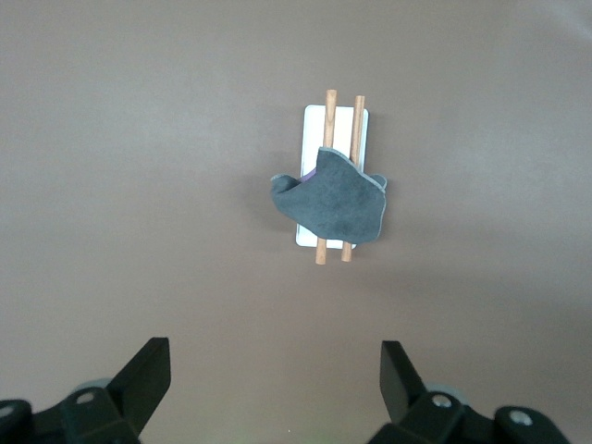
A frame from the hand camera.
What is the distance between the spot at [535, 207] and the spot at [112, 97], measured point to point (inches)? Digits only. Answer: 30.0
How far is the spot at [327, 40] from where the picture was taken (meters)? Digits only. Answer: 0.595
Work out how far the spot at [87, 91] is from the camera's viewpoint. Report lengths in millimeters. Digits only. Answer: 618
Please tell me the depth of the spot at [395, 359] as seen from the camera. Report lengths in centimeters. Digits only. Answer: 13.4
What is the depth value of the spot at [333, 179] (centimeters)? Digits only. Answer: 48.5
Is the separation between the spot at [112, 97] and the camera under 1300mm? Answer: yes
